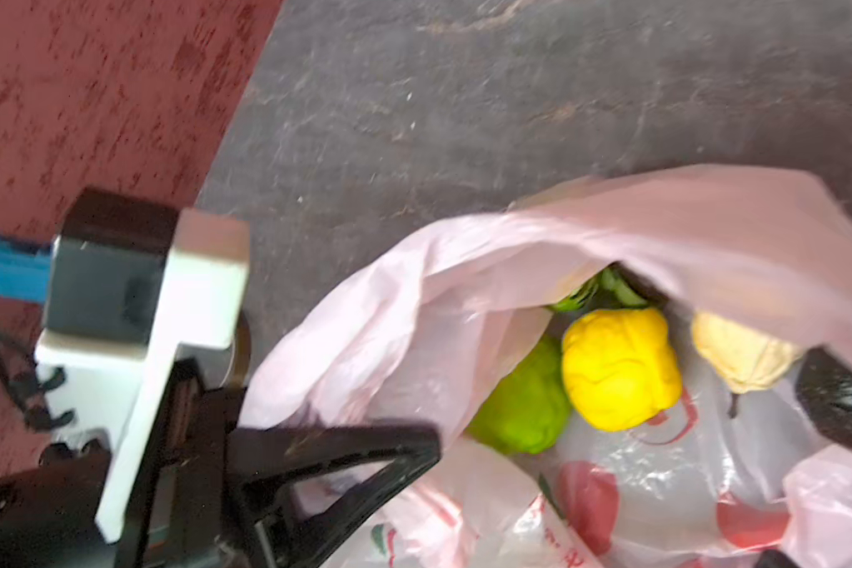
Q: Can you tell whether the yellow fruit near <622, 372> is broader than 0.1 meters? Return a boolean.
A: false
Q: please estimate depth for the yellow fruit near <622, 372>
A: 310 millimeters
